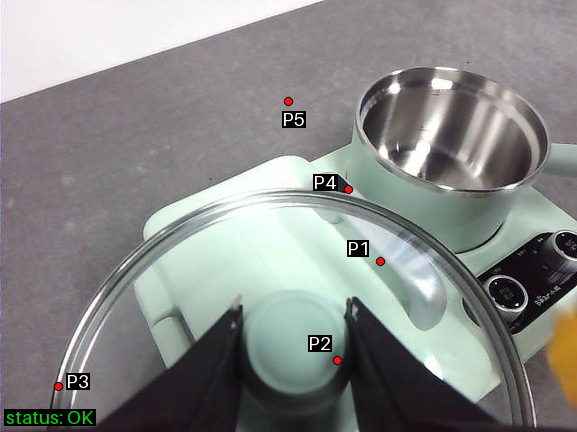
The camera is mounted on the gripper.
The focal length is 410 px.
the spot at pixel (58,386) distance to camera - 13.9 cm
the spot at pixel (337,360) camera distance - 10.3 cm
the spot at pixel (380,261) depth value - 30.1 cm
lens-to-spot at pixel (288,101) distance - 58.5 cm
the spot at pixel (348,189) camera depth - 31.6 cm
